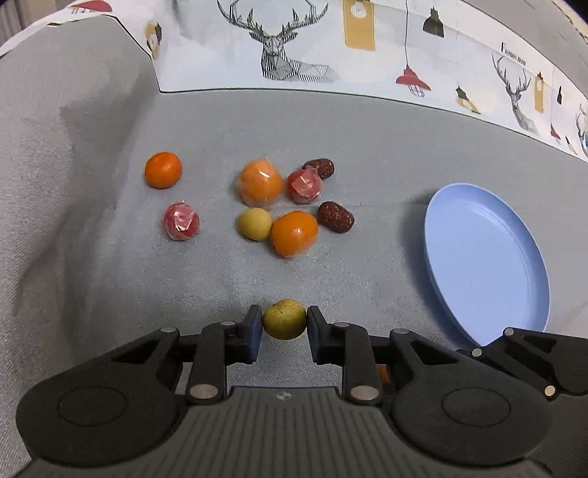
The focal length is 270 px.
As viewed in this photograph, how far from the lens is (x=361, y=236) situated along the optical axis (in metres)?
0.249

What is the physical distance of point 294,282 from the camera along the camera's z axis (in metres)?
0.219

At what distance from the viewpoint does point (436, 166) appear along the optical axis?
1.034 ft

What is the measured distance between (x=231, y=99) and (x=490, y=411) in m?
0.391

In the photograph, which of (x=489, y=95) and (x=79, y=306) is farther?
(x=489, y=95)

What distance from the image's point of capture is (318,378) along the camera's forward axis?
18.4 cm

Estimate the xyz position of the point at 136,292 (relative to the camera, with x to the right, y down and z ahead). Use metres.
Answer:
(-0.123, 0.037, 0.197)

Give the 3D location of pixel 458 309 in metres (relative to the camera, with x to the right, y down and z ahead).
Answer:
(0.160, 0.059, 0.216)

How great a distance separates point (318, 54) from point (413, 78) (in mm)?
190

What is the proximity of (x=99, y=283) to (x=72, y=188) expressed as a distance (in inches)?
3.46

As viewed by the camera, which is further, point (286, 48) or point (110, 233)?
point (286, 48)

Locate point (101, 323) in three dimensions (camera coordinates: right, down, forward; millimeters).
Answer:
(-149, 62, 177)

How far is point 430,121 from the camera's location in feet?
1.205

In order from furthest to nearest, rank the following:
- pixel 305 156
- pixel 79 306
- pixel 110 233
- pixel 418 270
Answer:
pixel 305 156, pixel 418 270, pixel 110 233, pixel 79 306

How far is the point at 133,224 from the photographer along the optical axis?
225 mm

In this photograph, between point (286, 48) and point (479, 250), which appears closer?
point (479, 250)

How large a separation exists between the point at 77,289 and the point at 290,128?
281 mm

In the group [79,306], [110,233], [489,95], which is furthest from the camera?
[489,95]

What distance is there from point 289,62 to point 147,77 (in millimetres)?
235

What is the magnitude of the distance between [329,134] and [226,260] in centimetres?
20.2

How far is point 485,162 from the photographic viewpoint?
0.342 metres

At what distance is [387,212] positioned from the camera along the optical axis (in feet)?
0.874

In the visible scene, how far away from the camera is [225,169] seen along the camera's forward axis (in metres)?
0.268
